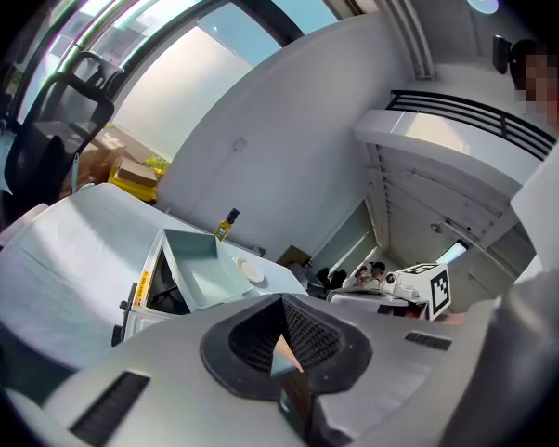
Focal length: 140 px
deeper of the spot at pixel column 373, row 253 and the spot at pixel column 313, row 276 = the spot at pixel column 373, row 253
farther from camera (the spot at pixel column 204, row 160 vs the spot at pixel column 384, row 158) = the spot at pixel column 384, row 158
the spot at pixel column 322, row 214 depth from viewpoint = 2.0 m
larger camera distance the spot at pixel column 305, row 224 or the spot at pixel column 178, row 148 = the spot at pixel column 305, row 224
the spot at pixel column 204, row 160 / the spot at pixel column 384, row 158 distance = 2.4 m
